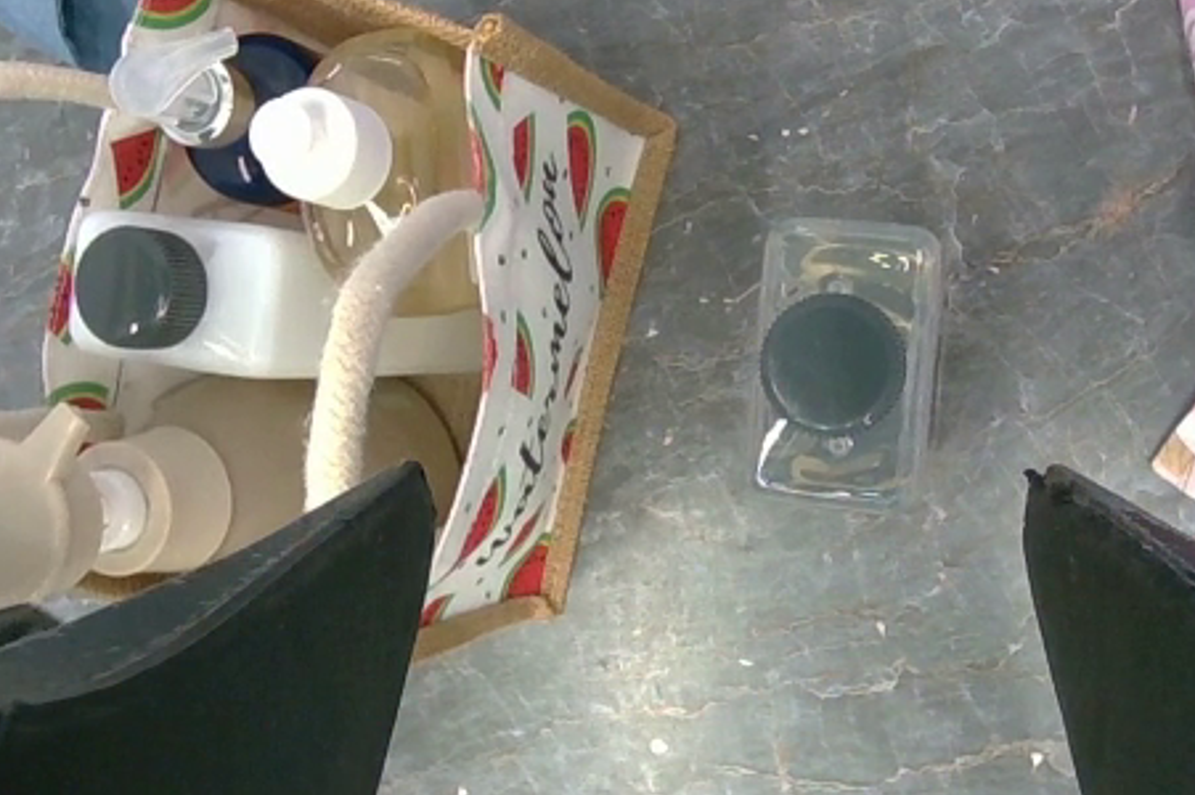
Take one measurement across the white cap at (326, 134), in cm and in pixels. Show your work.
Real size ≈ 3.0 cm
Edges: (301, 200), (341, 96)
Size in pixels = √((341 - 301)² + (200 - 96)²) = 111 px
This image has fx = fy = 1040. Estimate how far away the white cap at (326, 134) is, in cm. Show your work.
Distance from the camera = focal length × real size / size in pixels = 1040 × 3.0 / 111 = 28.1 cm
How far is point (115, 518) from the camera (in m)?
0.297
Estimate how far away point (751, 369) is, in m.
0.436
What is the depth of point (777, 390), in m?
0.251
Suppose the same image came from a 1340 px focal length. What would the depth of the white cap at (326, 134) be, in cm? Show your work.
Distance from the camera = focal length × real size / size in pixels = 1340 × 3.0 / 111 = 36.2 cm
